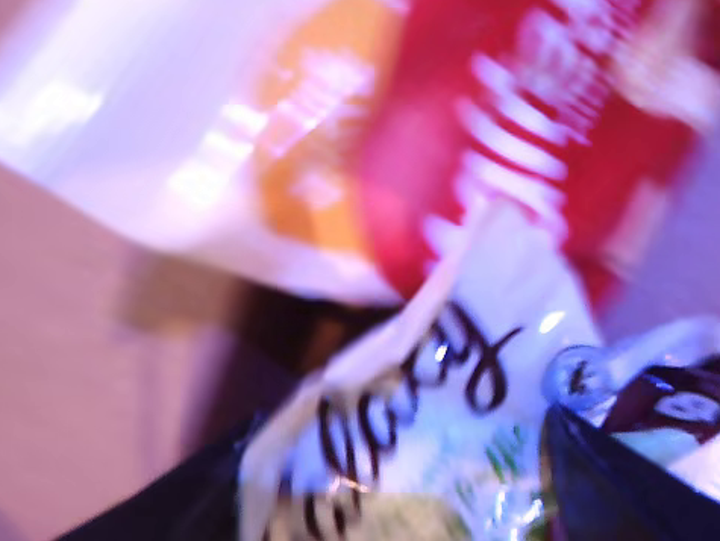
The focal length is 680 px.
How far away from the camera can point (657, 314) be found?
0.179 m

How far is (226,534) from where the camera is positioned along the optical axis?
0.350 feet

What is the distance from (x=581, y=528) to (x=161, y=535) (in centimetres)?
6.5

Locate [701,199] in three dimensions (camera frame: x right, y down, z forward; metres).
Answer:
(0.091, -0.019, 0.181)

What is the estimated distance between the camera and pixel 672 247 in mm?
181

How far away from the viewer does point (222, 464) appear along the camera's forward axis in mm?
108

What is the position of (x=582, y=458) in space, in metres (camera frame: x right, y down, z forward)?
(0.035, 0.030, 0.107)

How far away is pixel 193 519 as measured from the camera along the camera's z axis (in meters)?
0.095

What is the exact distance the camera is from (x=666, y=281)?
7.08 inches

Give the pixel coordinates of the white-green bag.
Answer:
(406, 517)

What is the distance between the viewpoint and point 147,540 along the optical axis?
86mm

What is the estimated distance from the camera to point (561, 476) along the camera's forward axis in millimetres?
116
